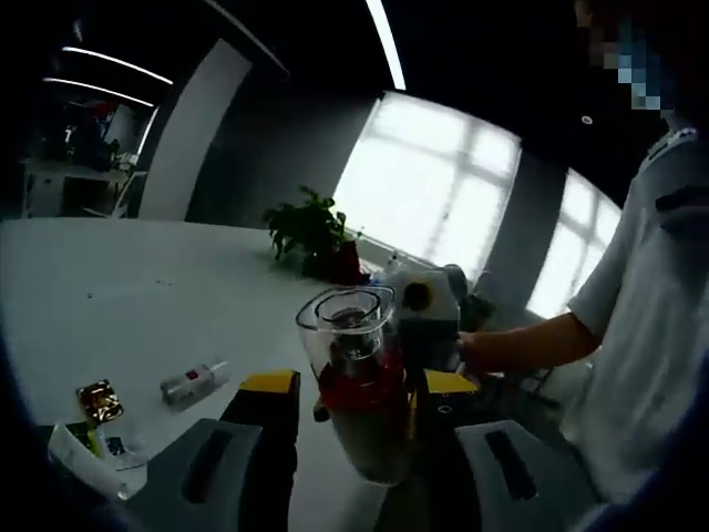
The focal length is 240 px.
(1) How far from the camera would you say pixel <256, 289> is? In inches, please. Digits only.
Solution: 25.3
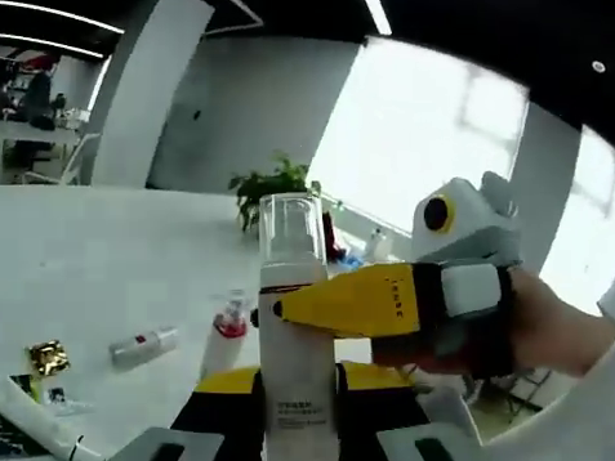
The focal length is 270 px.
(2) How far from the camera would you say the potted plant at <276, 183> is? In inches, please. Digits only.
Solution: 40.7
